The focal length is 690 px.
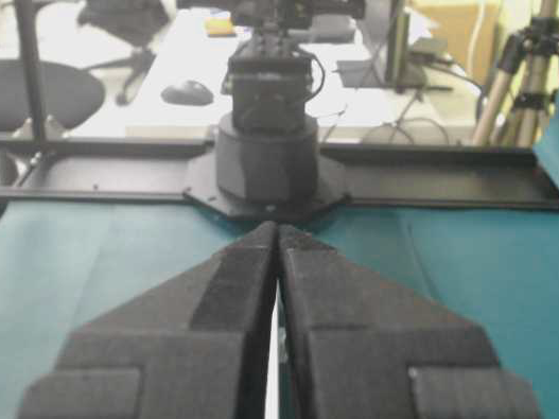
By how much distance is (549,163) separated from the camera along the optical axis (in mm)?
848

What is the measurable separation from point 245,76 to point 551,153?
17.10 inches

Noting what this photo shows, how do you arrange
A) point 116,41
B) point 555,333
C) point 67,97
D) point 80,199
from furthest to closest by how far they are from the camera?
point 116,41, point 67,97, point 80,199, point 555,333

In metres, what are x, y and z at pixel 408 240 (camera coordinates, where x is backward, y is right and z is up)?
(-0.717, 0.134, -0.032)

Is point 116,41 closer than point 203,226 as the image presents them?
No

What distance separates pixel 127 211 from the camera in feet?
2.45

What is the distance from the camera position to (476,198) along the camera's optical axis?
812 mm

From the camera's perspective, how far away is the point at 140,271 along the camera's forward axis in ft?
2.12

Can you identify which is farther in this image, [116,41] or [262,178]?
[116,41]

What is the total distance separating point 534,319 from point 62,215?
48.2cm

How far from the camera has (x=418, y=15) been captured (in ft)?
8.99

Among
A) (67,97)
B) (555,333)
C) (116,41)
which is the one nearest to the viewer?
(555,333)

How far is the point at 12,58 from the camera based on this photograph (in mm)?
2023

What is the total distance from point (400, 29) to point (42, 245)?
2.15 meters

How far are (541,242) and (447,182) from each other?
0.518 feet

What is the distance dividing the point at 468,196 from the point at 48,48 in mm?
2064

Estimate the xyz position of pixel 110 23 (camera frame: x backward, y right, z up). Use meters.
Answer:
(-2.610, -0.639, 0.703)

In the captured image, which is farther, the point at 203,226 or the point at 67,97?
the point at 67,97

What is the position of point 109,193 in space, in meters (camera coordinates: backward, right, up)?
(-0.773, -0.190, 0.018)

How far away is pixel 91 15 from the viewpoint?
2591 millimetres

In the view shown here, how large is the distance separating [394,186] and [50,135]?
0.45m

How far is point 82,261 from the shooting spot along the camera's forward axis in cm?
65.8

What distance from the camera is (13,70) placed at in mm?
1956
